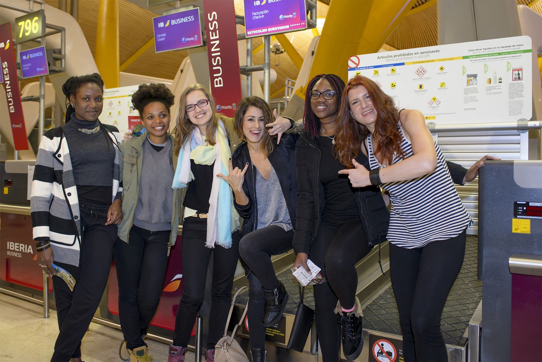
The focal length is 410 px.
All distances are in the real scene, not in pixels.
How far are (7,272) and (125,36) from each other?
2000 centimetres

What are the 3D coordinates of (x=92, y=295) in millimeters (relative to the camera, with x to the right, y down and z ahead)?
(-1152, 738, 2672)

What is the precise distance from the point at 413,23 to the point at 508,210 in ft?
72.1

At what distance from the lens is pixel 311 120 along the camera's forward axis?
254 cm

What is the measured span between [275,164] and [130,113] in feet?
13.7

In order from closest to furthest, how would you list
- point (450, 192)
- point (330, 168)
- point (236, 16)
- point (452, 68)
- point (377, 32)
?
point (450, 192) → point (330, 168) → point (452, 68) → point (236, 16) → point (377, 32)

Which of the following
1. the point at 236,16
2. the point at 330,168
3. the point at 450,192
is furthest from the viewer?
the point at 236,16

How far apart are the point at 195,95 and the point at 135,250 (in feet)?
3.70

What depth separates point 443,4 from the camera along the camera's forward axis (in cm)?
458

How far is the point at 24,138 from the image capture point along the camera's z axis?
23.2 feet

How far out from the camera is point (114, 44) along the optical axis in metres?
13.3

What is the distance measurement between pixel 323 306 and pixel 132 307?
135cm

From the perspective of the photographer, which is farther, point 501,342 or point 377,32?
point 377,32

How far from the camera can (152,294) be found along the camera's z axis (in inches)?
112

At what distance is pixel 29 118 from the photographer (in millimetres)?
12648

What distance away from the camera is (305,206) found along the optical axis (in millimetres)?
2445

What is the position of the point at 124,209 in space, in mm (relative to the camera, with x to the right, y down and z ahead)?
(-990, 193, 2807)

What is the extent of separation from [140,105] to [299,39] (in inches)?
878

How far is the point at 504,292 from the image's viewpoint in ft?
6.81

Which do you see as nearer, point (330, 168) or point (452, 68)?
point (330, 168)

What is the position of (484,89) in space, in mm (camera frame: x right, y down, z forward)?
(1445, -622, 2809)

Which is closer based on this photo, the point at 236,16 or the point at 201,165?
the point at 201,165

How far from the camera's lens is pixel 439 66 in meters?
2.95
